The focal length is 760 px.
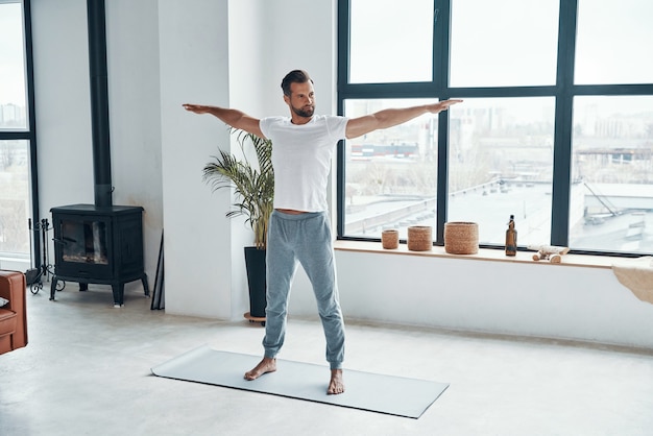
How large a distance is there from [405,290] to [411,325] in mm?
253

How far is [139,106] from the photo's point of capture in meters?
6.22

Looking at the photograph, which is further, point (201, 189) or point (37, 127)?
point (37, 127)

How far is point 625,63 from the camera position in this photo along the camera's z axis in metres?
4.97

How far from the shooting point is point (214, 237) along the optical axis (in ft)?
18.0

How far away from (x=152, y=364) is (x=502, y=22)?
3242mm

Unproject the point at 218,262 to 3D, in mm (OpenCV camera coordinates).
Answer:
(-783, 321, 5496)

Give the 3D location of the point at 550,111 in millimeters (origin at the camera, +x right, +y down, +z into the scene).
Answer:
(1532, -732, 5191)

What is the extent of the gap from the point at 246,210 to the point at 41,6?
9.01 ft

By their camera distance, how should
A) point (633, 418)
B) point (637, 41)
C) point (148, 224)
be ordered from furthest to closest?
point (148, 224) → point (637, 41) → point (633, 418)

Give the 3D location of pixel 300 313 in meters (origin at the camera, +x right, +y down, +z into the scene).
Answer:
(-0.19, 0.72, 5.68)

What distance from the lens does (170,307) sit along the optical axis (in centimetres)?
570

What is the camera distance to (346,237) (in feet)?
19.2

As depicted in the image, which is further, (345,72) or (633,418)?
(345,72)

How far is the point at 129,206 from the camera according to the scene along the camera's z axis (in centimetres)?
631

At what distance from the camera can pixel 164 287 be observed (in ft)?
19.1

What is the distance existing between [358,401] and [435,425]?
458 mm

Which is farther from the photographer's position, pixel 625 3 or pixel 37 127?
pixel 37 127

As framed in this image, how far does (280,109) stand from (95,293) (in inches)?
89.0

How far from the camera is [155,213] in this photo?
6.23 metres

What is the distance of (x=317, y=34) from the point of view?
5.57 meters

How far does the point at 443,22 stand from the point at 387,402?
2.84 m

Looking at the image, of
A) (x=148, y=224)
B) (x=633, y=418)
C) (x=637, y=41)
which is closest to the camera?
(x=633, y=418)
